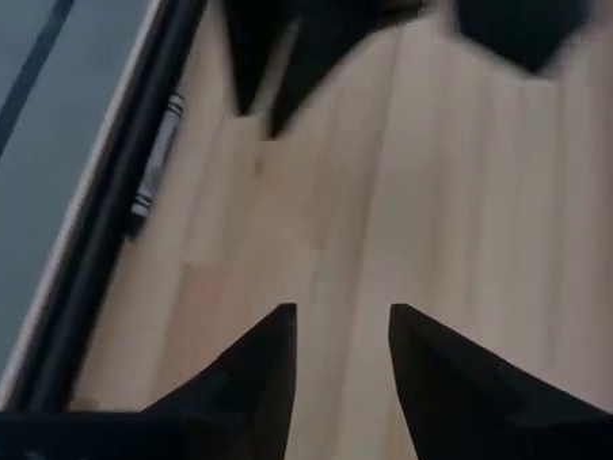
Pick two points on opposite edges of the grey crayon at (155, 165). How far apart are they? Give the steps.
Physical size ≈ 8.9 cm
Endpoints: (131, 237), (180, 95)
Apparent size = √((180 − 131)² + (237 − 95)²) = 150 px
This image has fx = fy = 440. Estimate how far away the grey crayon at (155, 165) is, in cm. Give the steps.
Depth = focal length × physical size / apparent size = 440 × 8.9 / 150 = 26.1 cm
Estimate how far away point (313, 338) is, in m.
0.212
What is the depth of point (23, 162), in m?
0.259
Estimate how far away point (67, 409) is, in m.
0.214
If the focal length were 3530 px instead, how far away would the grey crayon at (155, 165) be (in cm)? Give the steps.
Depth = focal length × physical size / apparent size = 3530 × 8.9 / 150 = 209.4 cm
